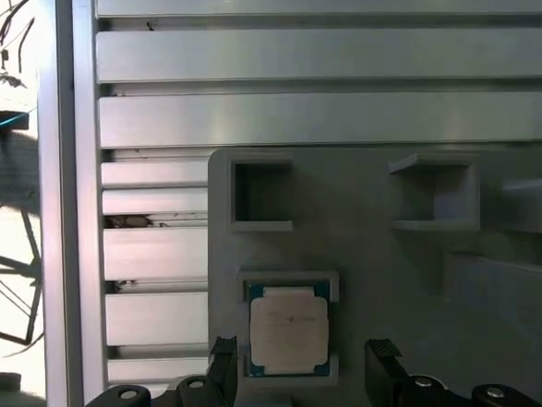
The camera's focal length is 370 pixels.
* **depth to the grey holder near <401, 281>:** 0.215 metres
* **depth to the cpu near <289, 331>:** 0.201 metres
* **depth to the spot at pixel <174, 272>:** 0.222 metres
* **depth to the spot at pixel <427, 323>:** 0.215 metres
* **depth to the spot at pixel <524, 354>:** 0.216 metres
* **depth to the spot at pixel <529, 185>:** 0.195 metres
